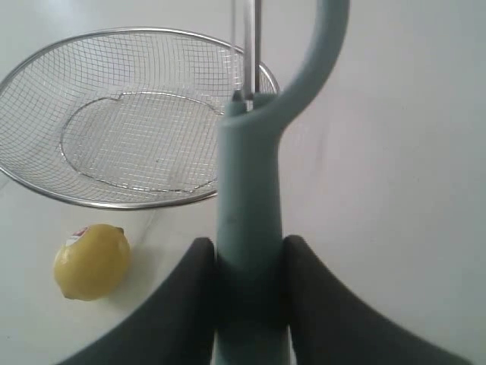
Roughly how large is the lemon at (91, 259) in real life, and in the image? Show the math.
Real span ≈ 6.0 cm
Opposite edges: (91, 226), (91, 299)
Span in the image = 299 − 226 = 73 px
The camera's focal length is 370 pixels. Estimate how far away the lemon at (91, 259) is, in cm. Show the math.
Depth = focal length × real span / span in the image = 370 × 6.0 / 73 = 30.4 cm
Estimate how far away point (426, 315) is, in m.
0.300
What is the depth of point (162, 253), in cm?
35.5
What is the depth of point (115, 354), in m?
0.063
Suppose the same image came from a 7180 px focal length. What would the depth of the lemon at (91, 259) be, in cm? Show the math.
Depth = focal length × real span / span in the image = 7180 × 6.0 / 73 = 590.1 cm
